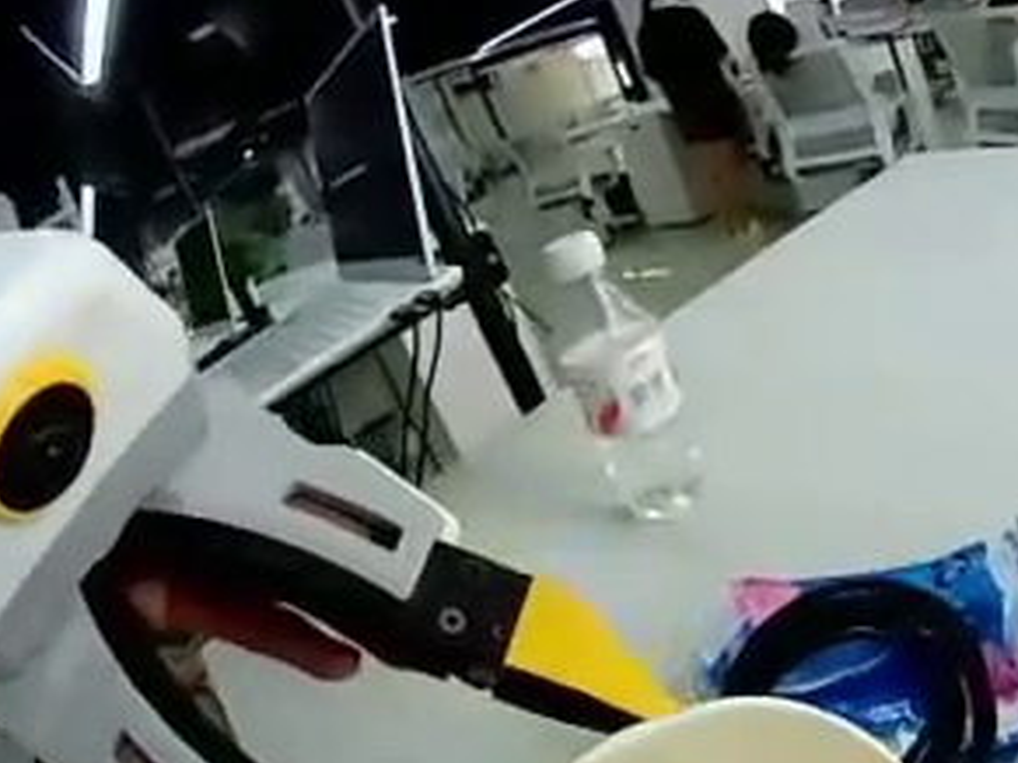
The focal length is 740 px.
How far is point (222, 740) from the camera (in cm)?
12.5
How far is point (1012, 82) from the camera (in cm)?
175.1
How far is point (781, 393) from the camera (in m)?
0.519
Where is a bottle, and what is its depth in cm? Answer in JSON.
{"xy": [617, 376], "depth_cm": 39.7}
